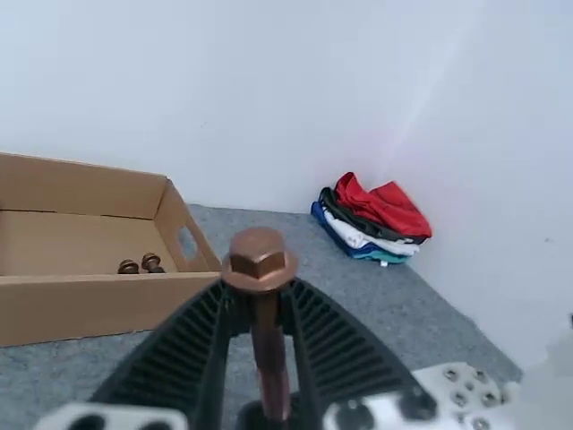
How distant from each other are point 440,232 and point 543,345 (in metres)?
0.234

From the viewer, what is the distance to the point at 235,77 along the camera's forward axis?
0.536m

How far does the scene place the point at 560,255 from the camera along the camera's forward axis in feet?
1.960

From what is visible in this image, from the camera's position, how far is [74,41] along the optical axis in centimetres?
41.5

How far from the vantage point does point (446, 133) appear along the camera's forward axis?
738mm

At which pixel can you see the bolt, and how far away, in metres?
(258, 260), 0.112 metres

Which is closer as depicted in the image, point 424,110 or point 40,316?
point 40,316

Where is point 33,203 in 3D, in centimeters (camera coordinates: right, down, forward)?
(-27.0, -1.3, 43.6)

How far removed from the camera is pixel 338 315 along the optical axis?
106 millimetres

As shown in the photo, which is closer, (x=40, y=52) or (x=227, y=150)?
(x=40, y=52)

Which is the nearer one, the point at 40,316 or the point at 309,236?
the point at 40,316

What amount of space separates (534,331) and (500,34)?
483 mm

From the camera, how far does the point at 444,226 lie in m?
0.733

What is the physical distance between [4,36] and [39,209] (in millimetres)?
174

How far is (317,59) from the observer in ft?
1.947

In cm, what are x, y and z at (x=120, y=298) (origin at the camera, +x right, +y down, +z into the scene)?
(-13.6, 6.8, 33.4)

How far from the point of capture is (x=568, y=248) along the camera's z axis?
1.934 ft

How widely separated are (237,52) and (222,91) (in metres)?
0.053
